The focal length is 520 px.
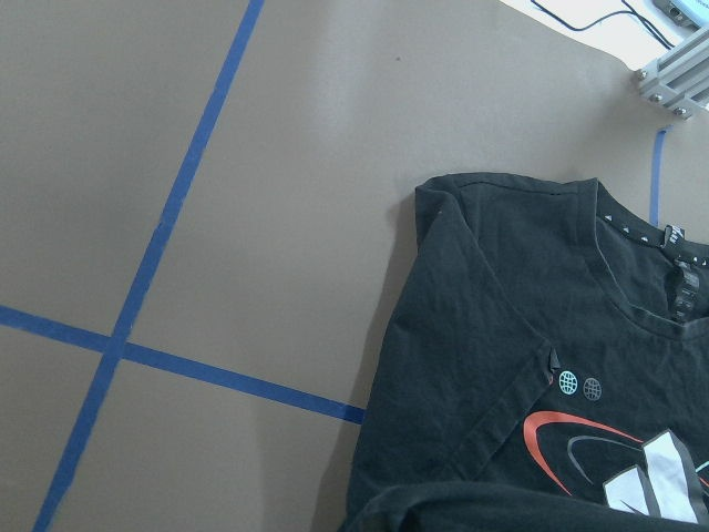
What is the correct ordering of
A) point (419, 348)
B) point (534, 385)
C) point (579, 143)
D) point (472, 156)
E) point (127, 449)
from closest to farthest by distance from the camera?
point (127, 449), point (419, 348), point (534, 385), point (472, 156), point (579, 143)

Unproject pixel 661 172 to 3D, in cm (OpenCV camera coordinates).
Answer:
(29.9, -9.4, 50.1)

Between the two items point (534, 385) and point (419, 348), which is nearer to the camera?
point (419, 348)

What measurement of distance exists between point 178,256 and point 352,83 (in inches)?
7.65

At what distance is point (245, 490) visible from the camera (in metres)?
0.307

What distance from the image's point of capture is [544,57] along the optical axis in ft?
1.604

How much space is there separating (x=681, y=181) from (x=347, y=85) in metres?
0.349

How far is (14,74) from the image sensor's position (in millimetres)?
324

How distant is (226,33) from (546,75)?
11.54 inches

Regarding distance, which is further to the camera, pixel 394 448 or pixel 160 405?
pixel 394 448

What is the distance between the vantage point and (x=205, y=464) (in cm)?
30.3

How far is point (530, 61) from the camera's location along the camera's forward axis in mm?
481

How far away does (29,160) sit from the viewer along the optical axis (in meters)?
0.314

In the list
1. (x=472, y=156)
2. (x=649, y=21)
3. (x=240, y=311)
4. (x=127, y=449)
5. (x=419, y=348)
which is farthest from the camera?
(x=649, y=21)

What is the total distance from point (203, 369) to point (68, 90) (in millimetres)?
201

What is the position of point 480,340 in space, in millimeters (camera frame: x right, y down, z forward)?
(93, 53, 384)

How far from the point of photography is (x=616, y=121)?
498 mm

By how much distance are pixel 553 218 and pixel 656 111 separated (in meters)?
0.198

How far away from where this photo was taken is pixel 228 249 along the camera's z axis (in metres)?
0.341

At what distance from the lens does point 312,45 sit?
40.5 cm

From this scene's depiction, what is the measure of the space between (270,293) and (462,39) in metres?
0.293

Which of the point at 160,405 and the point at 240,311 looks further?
the point at 240,311

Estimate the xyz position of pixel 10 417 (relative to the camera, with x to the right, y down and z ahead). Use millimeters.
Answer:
(-186, 80, 277)
